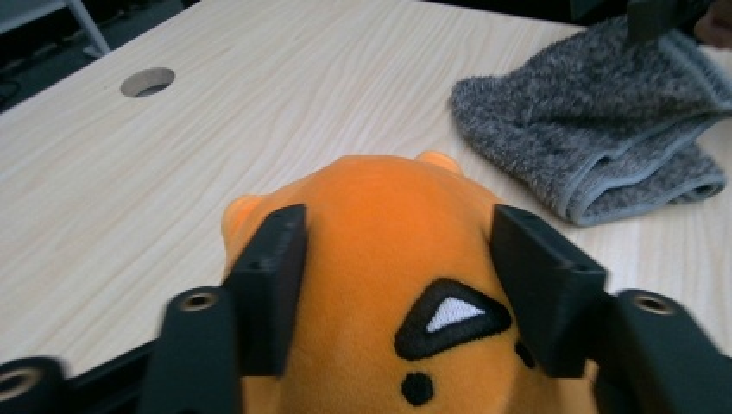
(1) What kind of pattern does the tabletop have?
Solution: Light wood grain
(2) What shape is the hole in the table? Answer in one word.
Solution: Round
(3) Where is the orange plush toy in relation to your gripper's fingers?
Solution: The orange plush toy is between your gripper's two fingers.
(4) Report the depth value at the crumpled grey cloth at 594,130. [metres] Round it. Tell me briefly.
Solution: It's roughly 0.24 m from the lens.
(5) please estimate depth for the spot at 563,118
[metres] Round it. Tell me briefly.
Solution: About 0.24 m.
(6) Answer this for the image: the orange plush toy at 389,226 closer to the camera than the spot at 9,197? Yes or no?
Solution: yes
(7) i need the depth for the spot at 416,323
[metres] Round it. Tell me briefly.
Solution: Roughly 0.08 m from the viewpoint.
